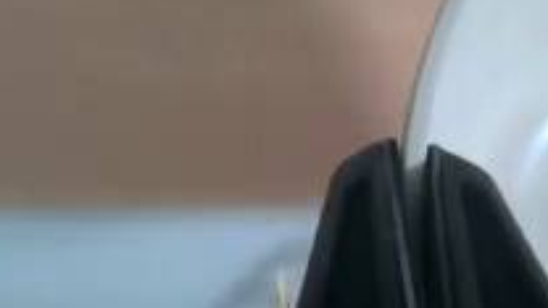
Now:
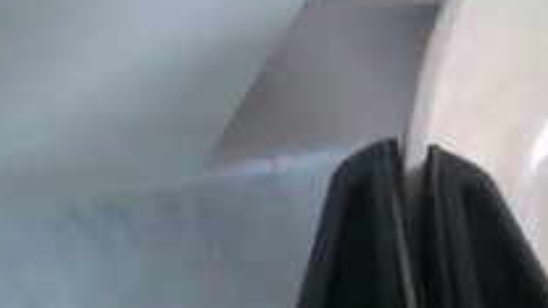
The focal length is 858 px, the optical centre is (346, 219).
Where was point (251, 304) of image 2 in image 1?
out of view
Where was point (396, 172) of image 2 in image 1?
on the gripper
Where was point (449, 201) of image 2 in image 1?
on the gripper
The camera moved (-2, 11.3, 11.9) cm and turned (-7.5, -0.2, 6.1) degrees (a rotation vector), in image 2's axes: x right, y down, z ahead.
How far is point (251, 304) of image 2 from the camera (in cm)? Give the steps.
In image 1: out of view, so can't triangulate
Depth ≈ 87.3 cm
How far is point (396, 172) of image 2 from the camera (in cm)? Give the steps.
In image 1: it moves with the camera, so can't triangulate
Depth ≈ 10.8 cm
